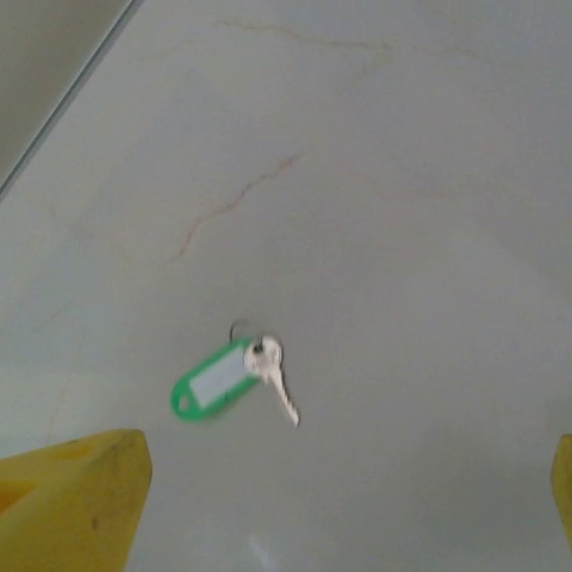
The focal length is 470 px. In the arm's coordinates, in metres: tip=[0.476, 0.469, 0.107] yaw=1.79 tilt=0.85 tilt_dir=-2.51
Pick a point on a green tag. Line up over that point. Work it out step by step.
Green tag: at (218, 380)
Spot straight below the gripper: (447, 442)
Gap right in the image ≈ -0.104 m
Gap up in the image ≈ 0.024 m
Image right, in the arm's axes = (cos(yaw), sin(yaw)) = (cos(1.79), sin(1.79)) = (-0.217, 0.976)
Image up, in the arm's axes = (-sin(yaw), cos(yaw)) = (-0.976, -0.217)
Move = gap right · image right + gap up · image up = -0.104 · (-0.217, 0.976) + 0.024 · (-0.976, -0.217) = (-0.001, -0.107) m
Goal = tip + move = (0.476, 0.469) + (-0.001, -0.107) = (0.475, 0.362) m
Length of the move = √((-0.001)² + (-0.107)²) = 0.107 m
Lined up before the move (within 0.02 m)? 0.107 ≥ 0.02, so no
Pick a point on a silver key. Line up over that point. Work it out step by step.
Silver key: at (263, 358)
Spot straight below the gripper: (447, 442)
Gap right in the image ≈ -0.079 m
Gap up in the image ≈ 0.034 m
Image right, in the arm's axes = (cos(yaw), sin(yaw)) = (cos(1.79), sin(1.79)) = (-0.217, 0.976)
Image up, in the arm's axes = (-sin(yaw), cos(yaw)) = (-0.976, -0.217)
Move = gap right · image right + gap up · image up = -0.079 · (-0.217, 0.976) + 0.034 · (-0.976, -0.217) = (-0.016, -0.084) m
Goal = tip + move = (0.476, 0.469) + (-0.016, -0.084) = (0.460, 0.385) m
Length of the move = √((-0.016)² + (-0.084)²) = 0.086 m
Lined up before the move (within 0.02 m)? 0.086 ≥ 0.02, so no
